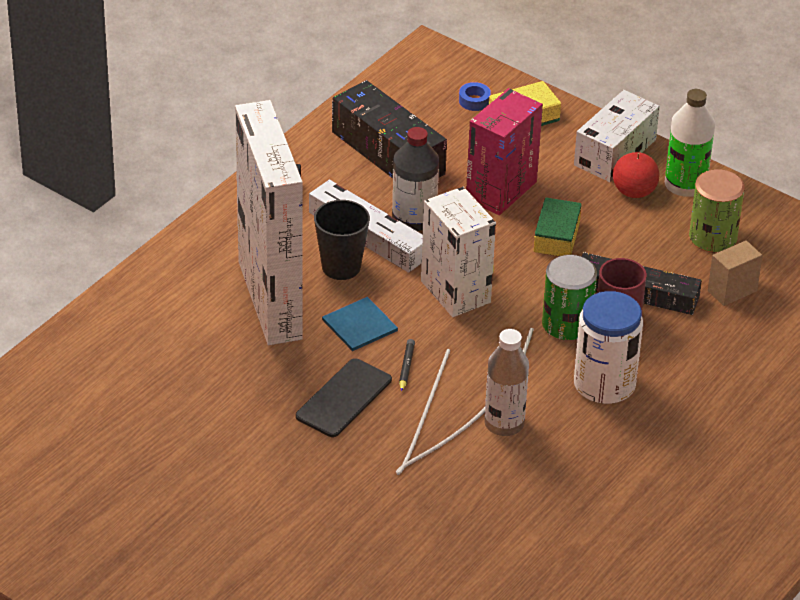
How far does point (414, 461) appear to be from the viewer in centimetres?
375.5

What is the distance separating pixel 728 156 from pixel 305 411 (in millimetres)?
2179

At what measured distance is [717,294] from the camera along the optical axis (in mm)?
4015

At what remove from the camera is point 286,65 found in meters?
5.969

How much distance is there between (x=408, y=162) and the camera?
13.270ft

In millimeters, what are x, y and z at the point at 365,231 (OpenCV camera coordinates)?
(-51, -102, 3981)

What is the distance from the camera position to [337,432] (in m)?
3.787

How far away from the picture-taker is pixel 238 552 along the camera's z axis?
3625mm

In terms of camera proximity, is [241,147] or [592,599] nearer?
[592,599]

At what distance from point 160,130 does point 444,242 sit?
6.502ft

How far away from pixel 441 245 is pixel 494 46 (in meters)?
2.173

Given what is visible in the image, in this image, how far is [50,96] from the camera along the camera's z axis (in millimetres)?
5445

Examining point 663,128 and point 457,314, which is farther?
point 663,128

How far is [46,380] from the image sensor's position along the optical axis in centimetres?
386.1

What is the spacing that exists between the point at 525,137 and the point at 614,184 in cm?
19.2

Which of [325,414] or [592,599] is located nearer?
[592,599]

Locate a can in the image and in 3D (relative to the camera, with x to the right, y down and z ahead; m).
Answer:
(716, 210), at (0.476, -0.135, 4.041)

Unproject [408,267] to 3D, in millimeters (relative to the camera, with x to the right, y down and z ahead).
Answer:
(13, -49, 4043)
